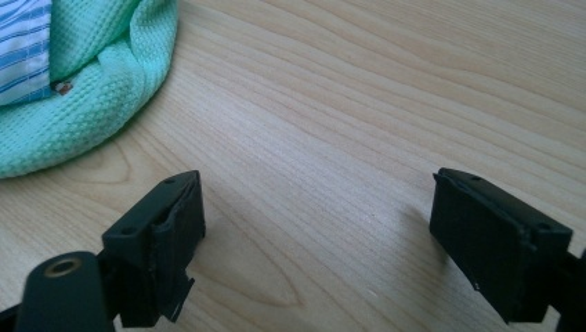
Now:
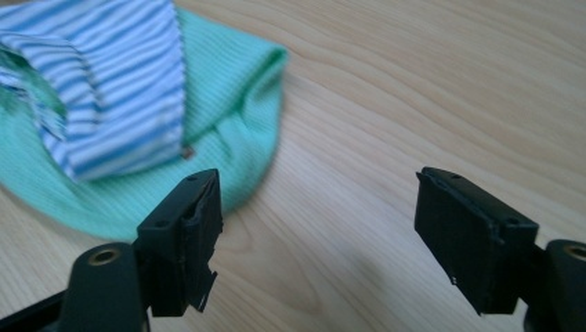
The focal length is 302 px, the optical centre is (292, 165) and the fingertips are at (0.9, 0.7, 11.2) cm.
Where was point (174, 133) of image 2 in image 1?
[39, 61]
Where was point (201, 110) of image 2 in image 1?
[77, 39]
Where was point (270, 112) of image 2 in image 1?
[159, 39]
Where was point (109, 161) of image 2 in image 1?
out of view
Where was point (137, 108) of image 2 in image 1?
out of view
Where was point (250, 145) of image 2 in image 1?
[135, 73]
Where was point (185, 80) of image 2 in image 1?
[53, 4]
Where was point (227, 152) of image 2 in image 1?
[107, 82]
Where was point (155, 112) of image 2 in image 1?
[10, 37]
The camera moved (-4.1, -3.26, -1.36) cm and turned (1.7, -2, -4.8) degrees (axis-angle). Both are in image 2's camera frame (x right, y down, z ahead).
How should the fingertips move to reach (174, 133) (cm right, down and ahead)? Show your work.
Same point in image 1: (39, 61)
Lens distortion: small
Without the rotation = (39, 61) rotated by (-1.7, 2, 4.8) degrees = (68, 54)
Disparity in x = 68 - 174 = -106 px
Pixels from centre = 68 - 292 = -224 px
Depth = (focal length * move right - pixels from centre * move ahead) / disparity = (302 * (-4.1) - (-224) * (-1.36)) / (-106) = (-1238.2 - 304.64) / (-106) = -1542.84 / (-106) = 14.6 cm
Right of the camera = (x - centre x) * depth / focal length = (174 - 292) * 14.6 / 302 = -5.7 cm
Down from the camera = (y - centre y) * depth / focal length = (133 - 165) * 14.6 / 302 = -1.5 cm
Offset = (right, down, depth) - fingertips = (-5.7, -1.5, 14.6) - (0.9, 0.7, 11.2) = (-6.6, -2.2, 3.4) cm
Would closing now pinch that exact spot? no
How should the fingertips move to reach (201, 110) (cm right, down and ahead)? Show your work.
Same point in image 1: (77, 39)
Lens distortion: small
Without the rotation = (77, 39) rotated by (-1.7, 2, 4.8) degrees = (105, 36)
Disparity in x = 105 - 201 = -96 px
Pixels from centre = 105 - 292 = -187 px
Depth = (focal length * move right - pixels from centre * move ahead) / disparity = (302 * (-4.1) - (-187) * (-1.36)) / (-96) = (-1238.2 - 254.32) / (-96) = -1492.52 / (-96) = 15.5 cm
Right of the camera = (x - centre x) * depth / focal length = (201 - 292) * 15.5 / 302 = -4.7 cm
Down from the camera = (y - centre y) * depth / focal length = (110 - 165) * 15.5 / 302 = -2.8 cm
Offset = (right, down, depth) - fingertips = (-4.7, -2.8, 15.5) - (0.9, 0.7, 11.2) = (-5.6, -3.5, 4.3) cm
Would closing now pinch that exact spot? no
